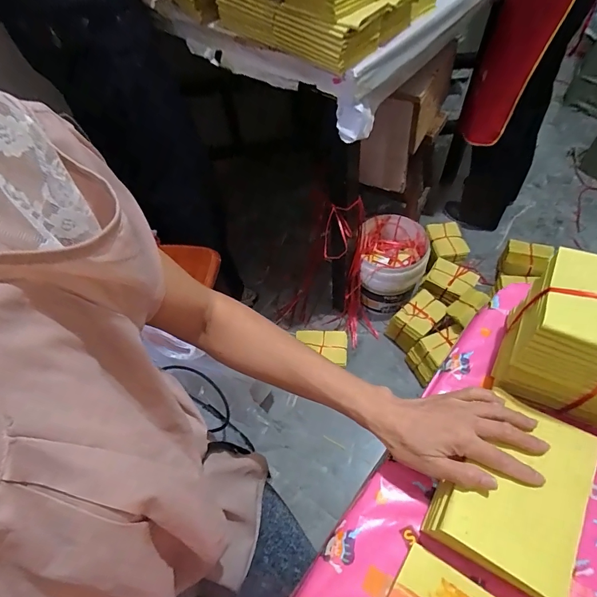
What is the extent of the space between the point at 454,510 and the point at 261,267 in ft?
4.165

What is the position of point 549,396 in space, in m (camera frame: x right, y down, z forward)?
(0.272, 0.107, 0.380)

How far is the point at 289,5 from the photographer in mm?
726

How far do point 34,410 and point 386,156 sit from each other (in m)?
1.171

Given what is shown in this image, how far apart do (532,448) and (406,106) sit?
956mm

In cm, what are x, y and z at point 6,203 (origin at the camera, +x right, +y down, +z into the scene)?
(-13.8, -4.4, 20.0)

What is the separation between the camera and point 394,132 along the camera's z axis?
1114 millimetres

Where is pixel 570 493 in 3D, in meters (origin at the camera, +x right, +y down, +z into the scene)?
(0.262, 0.188, 0.329)

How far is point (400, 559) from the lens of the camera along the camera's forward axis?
13.55 inches

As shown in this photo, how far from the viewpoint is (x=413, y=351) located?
120.1 centimetres

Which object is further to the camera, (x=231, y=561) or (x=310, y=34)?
(x=310, y=34)

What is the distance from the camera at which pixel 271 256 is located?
4.998 ft

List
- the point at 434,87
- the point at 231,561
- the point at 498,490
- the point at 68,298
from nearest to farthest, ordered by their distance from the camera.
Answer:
the point at 68,298 → the point at 498,490 → the point at 231,561 → the point at 434,87

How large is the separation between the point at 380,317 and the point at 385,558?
1.051 meters

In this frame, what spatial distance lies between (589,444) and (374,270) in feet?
2.785

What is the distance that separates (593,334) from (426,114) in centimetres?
97.5

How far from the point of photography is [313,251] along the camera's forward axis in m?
1.520

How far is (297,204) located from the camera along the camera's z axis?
1.531 metres

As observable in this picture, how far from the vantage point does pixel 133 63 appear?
37.51 inches

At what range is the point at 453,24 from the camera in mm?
943

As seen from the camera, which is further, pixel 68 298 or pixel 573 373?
pixel 573 373

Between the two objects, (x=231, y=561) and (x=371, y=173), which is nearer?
(x=231, y=561)

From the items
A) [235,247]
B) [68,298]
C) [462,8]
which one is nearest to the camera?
[68,298]
